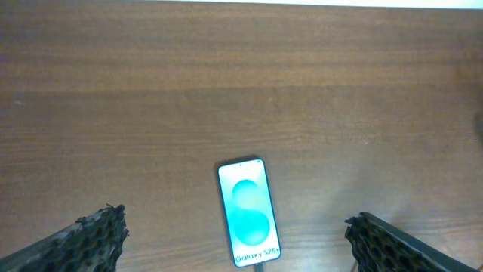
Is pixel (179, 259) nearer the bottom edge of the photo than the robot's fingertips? yes
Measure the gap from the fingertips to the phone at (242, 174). approximately 29.0 centimeters
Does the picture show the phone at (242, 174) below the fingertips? no
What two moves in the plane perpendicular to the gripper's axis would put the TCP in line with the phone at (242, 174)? 0.1 centimeters to the right; 15.0 centimeters down
